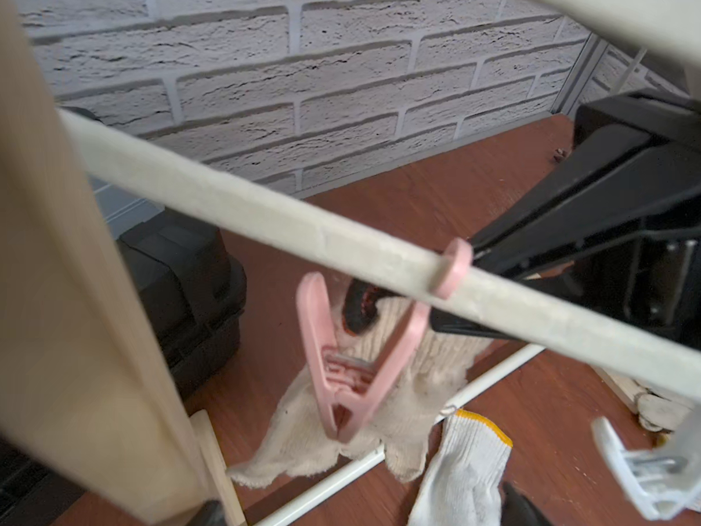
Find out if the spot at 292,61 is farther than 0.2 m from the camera yes
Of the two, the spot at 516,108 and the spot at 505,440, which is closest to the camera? The spot at 505,440, by the look of it.
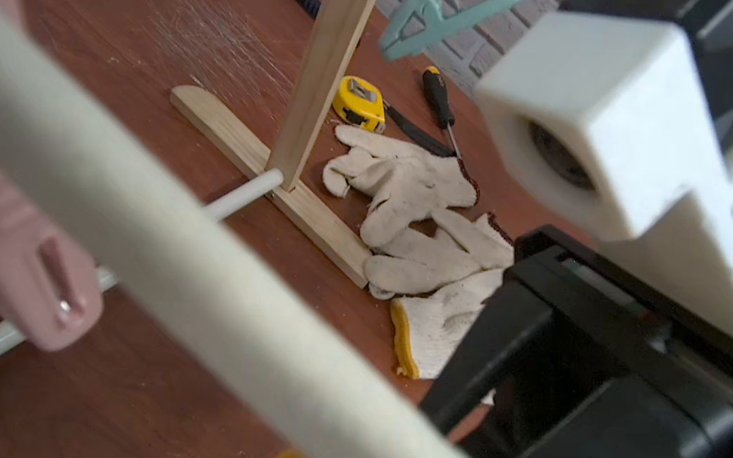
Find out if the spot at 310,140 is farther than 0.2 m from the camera yes
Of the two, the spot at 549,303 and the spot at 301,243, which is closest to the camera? The spot at 549,303, by the look of it.
